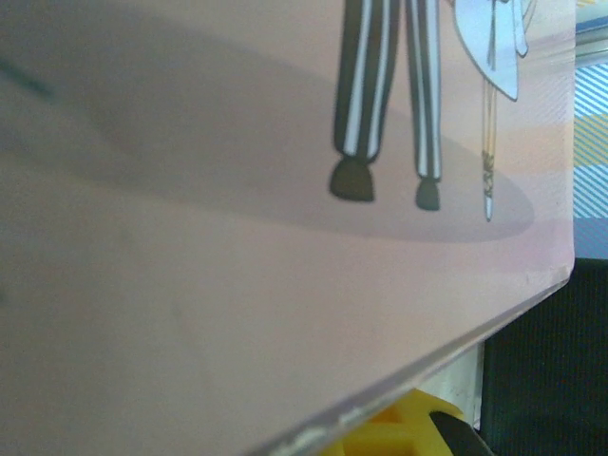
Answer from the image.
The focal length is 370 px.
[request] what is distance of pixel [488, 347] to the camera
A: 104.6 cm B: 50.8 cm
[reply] B: 50.8 cm
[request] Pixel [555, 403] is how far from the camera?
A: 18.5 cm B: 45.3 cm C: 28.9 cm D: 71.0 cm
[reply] B: 45.3 cm
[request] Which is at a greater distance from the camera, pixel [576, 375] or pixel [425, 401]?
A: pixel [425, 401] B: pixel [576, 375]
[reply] B: pixel [576, 375]
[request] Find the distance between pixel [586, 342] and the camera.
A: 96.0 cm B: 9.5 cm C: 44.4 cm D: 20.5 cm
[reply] C: 44.4 cm
